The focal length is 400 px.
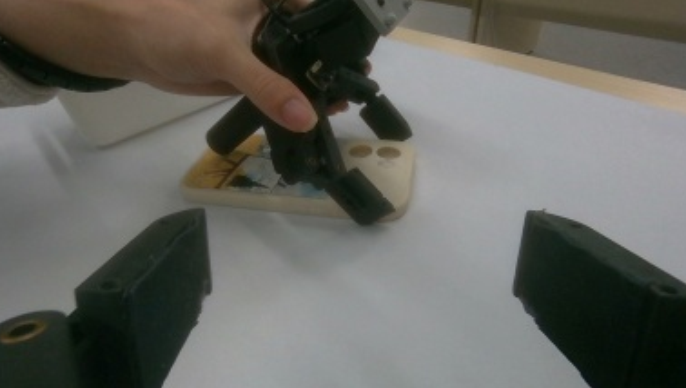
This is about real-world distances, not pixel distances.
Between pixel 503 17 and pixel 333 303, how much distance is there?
1919mm

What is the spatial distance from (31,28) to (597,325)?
278 mm

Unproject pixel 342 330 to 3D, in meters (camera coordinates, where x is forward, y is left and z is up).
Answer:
(0.197, 0.001, -0.069)

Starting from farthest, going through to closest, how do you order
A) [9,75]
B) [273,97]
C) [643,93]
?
[643,93], [9,75], [273,97]

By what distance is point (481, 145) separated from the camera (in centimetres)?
31.3

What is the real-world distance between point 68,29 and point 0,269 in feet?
0.530

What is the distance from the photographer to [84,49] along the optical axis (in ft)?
0.689

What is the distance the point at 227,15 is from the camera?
0.206 meters

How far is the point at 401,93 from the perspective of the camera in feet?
1.285

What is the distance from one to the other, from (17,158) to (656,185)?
513mm

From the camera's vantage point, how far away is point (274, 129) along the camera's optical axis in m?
0.228

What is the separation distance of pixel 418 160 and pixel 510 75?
17.7 cm

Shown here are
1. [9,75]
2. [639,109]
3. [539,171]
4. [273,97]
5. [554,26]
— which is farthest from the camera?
[554,26]

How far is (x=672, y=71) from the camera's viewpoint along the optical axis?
1.742m

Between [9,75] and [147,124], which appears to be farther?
[147,124]

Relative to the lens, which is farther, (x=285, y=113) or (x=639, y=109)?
(x=639, y=109)

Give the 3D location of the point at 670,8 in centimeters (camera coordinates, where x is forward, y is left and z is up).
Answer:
(128.8, -102.1, 58.0)

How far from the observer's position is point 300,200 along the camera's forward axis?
260mm

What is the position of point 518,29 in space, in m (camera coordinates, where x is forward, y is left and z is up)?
(1.923, -0.831, 0.781)

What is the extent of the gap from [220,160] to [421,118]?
0.576 feet

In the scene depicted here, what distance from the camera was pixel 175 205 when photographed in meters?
0.282

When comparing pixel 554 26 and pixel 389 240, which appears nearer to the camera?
pixel 389 240

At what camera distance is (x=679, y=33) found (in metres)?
1.406
